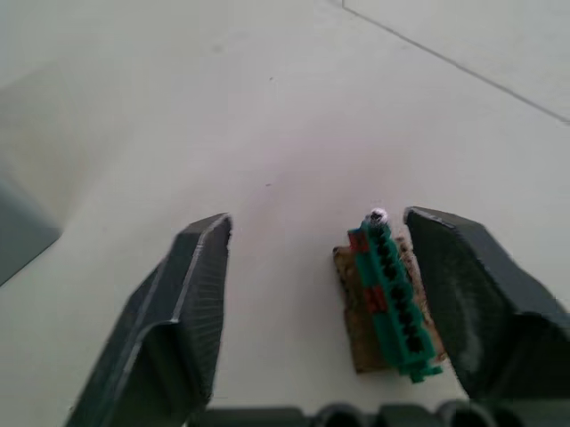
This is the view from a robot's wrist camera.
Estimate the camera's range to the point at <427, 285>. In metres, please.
0.094 m
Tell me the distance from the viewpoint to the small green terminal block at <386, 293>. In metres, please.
0.106 m
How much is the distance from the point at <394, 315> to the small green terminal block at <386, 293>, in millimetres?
7 mm
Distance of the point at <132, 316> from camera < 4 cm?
Nope
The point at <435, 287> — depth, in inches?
3.4 in
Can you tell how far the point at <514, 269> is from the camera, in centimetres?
6.4 cm
